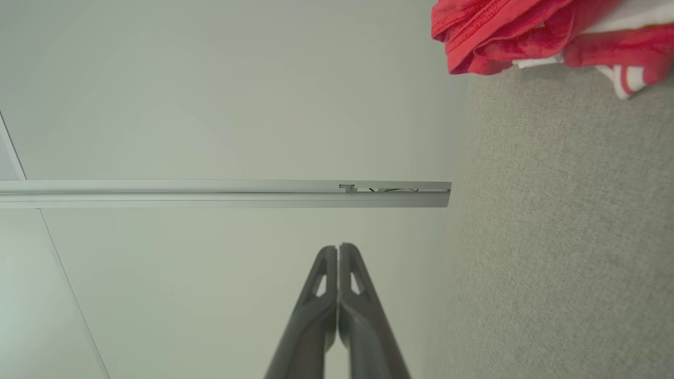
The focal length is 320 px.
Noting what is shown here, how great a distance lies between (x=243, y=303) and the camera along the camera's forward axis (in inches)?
33.61

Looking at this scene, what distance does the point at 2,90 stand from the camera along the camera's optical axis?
68.3 centimetres

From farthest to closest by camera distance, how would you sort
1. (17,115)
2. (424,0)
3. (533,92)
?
(17,115) > (424,0) > (533,92)

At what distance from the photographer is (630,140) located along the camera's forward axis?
14.9 cm

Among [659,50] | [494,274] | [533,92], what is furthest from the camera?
[494,274]

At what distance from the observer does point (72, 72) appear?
2.205ft

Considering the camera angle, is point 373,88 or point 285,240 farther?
point 285,240

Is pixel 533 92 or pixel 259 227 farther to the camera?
pixel 259 227

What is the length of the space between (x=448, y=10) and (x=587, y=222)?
0.518 feet

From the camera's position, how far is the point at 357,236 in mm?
790

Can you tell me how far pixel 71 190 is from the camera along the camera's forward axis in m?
0.749

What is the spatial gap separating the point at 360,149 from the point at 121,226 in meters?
0.623

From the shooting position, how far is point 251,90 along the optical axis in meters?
0.683

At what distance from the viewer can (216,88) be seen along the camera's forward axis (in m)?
0.681

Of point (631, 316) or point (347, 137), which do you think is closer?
point (631, 316)

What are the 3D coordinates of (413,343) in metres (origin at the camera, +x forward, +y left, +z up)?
(0.877, -0.221, -0.447)

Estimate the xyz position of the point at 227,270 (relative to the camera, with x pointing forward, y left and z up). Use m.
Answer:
(0.820, 0.294, -0.215)

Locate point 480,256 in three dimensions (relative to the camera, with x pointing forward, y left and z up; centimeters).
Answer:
(29.4, -13.5, -6.3)

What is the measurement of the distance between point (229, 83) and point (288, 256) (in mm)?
428

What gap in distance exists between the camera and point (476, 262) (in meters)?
0.302

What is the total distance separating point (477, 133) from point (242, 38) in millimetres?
519

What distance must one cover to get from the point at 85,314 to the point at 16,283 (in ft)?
0.645

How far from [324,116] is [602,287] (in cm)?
60.3
